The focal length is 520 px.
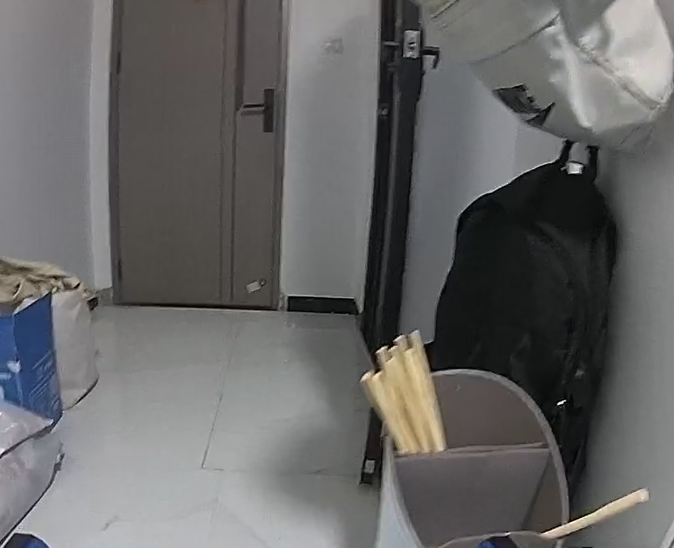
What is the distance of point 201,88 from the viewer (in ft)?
7.58

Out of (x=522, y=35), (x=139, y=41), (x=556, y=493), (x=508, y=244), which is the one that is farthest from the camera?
(x=139, y=41)

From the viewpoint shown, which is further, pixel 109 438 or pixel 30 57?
pixel 30 57

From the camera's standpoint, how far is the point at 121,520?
36.19 inches

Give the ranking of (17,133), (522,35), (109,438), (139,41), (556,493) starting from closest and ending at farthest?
(556,493) → (522,35) → (109,438) → (17,133) → (139,41)

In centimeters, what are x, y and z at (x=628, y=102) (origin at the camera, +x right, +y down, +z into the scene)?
(25.5, -16.4, 38.4)

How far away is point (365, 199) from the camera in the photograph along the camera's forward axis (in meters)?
2.49

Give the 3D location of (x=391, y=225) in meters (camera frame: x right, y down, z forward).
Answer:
(0.107, -0.096, 1.012)

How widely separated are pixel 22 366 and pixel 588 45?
1.27 meters

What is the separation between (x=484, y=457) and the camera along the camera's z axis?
0.28m

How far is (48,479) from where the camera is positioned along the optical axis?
0.97 meters

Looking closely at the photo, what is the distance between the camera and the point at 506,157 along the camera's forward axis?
0.84 metres

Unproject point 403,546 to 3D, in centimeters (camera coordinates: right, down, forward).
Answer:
(3.8, 13.8, 24.0)

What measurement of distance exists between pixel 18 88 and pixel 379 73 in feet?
4.80

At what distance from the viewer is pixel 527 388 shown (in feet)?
1.53

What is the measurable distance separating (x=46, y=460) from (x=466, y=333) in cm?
96.7

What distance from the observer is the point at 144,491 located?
3.377 ft

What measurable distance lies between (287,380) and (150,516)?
81.3 centimetres

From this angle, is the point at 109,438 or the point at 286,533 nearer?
the point at 286,533

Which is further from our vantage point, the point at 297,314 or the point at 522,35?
the point at 297,314

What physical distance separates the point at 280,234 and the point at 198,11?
1199 millimetres

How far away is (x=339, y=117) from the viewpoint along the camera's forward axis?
240.0cm

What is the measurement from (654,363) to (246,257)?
221.7 cm
